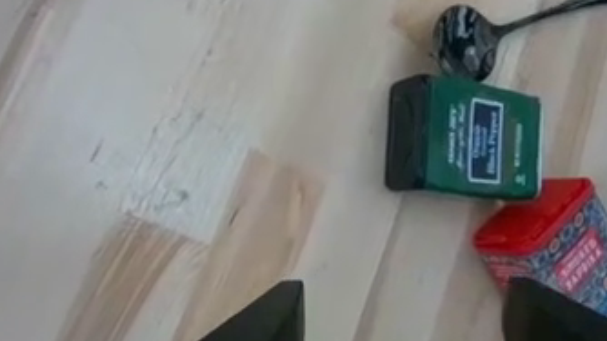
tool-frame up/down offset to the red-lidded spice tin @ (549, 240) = down by 69 millimetres
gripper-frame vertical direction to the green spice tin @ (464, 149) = down
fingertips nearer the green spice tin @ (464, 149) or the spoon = the green spice tin
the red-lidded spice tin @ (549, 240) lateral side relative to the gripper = right
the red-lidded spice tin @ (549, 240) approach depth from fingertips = 184 millimetres
